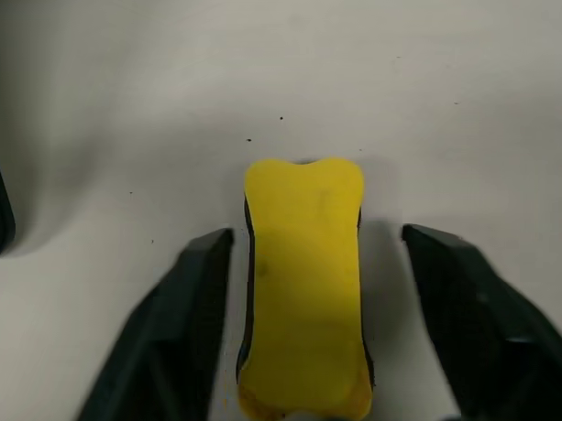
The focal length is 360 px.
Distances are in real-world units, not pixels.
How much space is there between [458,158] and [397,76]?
0.04 m

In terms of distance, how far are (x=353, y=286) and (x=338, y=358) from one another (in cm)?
1.7

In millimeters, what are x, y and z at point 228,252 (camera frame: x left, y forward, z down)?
(15, 105, 12)

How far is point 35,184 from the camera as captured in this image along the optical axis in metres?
0.12

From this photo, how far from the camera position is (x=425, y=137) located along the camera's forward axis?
0.12m

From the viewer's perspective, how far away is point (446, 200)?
11.6 cm

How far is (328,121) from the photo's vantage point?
12.7 centimetres

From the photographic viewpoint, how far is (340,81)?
0.13 m

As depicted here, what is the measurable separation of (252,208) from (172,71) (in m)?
0.07

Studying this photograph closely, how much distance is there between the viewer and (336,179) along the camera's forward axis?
105mm

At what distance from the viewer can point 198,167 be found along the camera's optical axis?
0.404 feet

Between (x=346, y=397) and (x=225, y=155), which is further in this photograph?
(x=225, y=155)

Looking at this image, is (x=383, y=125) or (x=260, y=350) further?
(x=383, y=125)

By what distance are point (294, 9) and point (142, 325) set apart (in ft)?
0.42

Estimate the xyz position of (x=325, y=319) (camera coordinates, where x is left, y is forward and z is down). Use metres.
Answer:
(-0.010, 0.084, 0.026)

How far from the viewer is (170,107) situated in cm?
12.9
